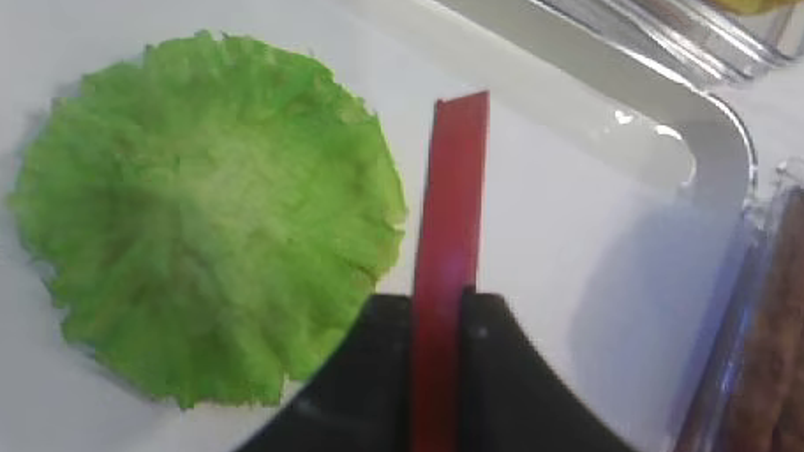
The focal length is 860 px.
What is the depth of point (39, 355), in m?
0.277
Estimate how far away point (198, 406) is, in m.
0.288
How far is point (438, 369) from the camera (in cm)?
11.3
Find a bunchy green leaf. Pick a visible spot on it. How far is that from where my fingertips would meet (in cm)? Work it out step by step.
Where the fingertips would meet: pixel (437, 421), depth ≈ 11.9 cm
Bunchy green leaf: pixel (208, 200), depth ≈ 27.8 cm
Forward = object depth − fingertip depth = 27.8 − 11.9 = 15.9 cm
Right of the fingertips ≈ -7.4 cm
Down from the fingertips ≈ -2.7 cm
Straight-line distance = √(forward² + right² + down²) = √(15.9² + (-7.4)² + (-2.7)²) = 17.7 cm
